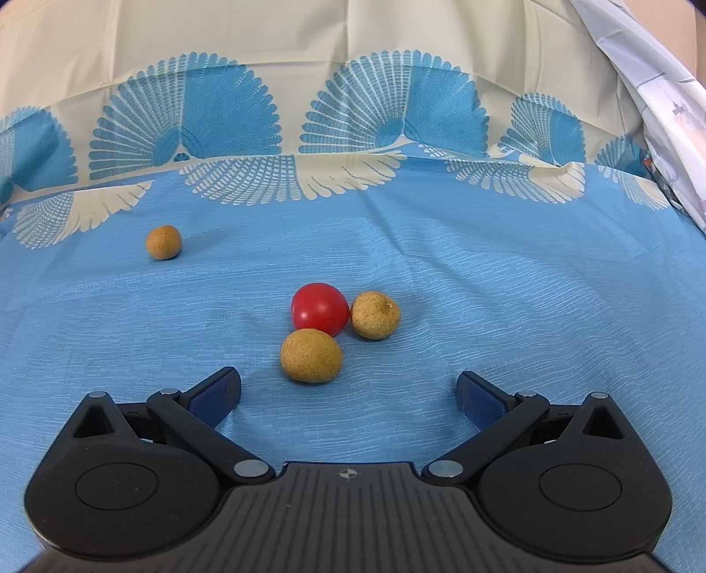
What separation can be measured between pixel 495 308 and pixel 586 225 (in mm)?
217

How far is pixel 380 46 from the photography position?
345 mm

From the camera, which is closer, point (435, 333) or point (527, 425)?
point (527, 425)

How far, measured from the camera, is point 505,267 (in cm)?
21.1

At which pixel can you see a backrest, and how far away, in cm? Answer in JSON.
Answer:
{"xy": [309, 88], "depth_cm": 35.9}

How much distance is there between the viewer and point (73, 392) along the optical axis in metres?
0.127

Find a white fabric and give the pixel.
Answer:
(662,88)

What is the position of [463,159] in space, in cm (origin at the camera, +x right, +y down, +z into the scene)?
(14.5, -17.3, 37.6)

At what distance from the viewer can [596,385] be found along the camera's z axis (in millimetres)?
133

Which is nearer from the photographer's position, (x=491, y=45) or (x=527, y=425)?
(x=527, y=425)

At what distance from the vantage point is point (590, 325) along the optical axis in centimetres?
16.5

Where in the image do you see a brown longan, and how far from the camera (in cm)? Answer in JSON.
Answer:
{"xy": [311, 355], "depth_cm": 14.1}

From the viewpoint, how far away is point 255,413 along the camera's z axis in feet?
0.431

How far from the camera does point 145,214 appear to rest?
280 millimetres

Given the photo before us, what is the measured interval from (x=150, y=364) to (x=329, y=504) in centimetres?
14.1

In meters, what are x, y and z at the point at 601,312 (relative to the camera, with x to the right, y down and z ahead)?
(0.168, 0.011, 0.174)

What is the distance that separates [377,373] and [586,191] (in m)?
0.431

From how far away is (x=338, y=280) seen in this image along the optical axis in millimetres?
201

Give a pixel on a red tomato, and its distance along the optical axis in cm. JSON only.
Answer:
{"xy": [319, 307], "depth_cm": 16.5}

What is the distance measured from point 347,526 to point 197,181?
0.369 meters
